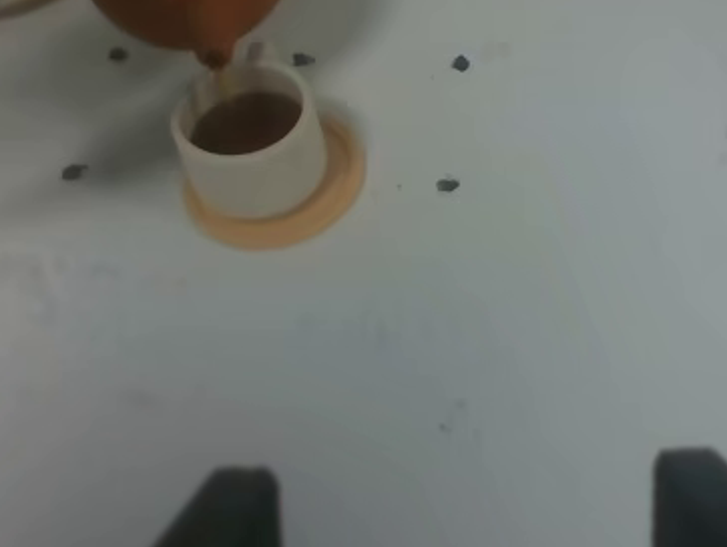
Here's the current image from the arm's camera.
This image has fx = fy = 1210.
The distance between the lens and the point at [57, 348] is 45.8cm.
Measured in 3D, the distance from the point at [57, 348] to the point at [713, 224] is 24.9cm.
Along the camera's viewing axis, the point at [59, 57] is 56.1cm out.
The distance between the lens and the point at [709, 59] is 50.1cm.
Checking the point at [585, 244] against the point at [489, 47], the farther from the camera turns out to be the point at [489, 47].
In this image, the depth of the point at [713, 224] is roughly 44.8cm.
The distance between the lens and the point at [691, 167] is 46.6cm.
